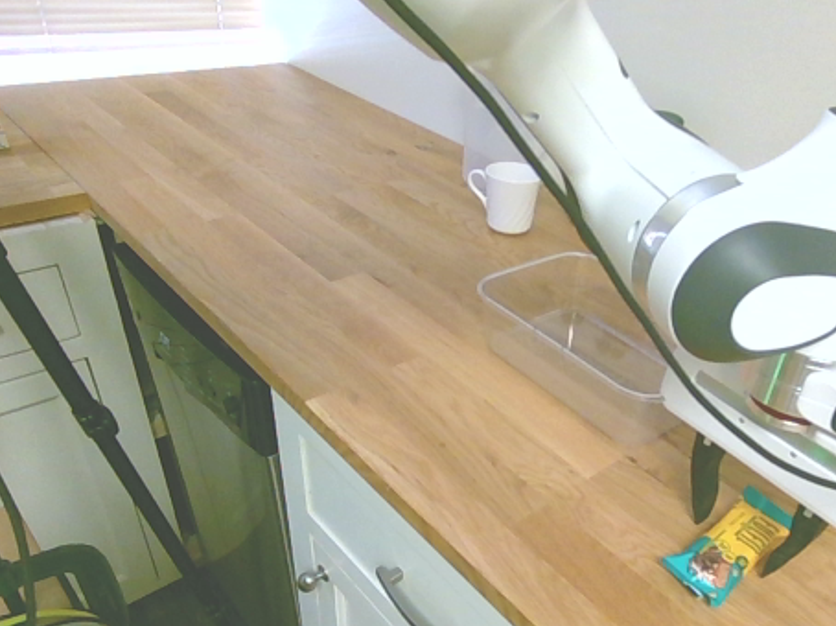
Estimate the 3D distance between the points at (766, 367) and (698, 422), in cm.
11.1
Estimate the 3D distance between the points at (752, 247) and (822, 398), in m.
0.135
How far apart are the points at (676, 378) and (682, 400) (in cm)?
1.8
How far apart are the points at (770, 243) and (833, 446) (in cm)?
16.7
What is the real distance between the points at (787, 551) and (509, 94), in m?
0.379
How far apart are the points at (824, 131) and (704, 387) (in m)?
0.211
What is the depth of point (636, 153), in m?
0.423
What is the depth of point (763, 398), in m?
0.465
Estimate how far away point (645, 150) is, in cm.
42.3
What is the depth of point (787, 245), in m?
0.350
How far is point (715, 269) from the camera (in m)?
0.354
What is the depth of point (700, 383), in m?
0.543
